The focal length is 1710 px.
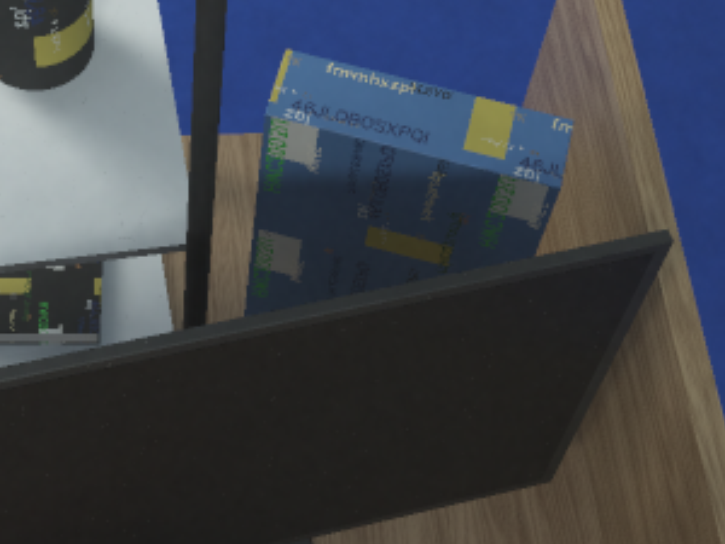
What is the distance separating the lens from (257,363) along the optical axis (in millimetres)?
884

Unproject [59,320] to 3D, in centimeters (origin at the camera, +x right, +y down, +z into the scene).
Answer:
(-22.8, 3.6, 128.0)

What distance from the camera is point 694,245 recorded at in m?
2.22

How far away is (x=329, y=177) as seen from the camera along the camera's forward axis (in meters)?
1.10

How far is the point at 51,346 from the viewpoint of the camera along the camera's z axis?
129.0 cm

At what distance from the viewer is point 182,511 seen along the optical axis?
103.4 centimetres

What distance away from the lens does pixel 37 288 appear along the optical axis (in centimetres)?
129.1

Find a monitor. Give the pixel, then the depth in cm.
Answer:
(153, 484), 98.5 cm

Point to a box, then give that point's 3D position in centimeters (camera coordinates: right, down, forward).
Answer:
(392, 182), at (1.9, -5.7, 109.3)

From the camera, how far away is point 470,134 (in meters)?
1.07

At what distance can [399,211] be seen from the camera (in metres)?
1.12
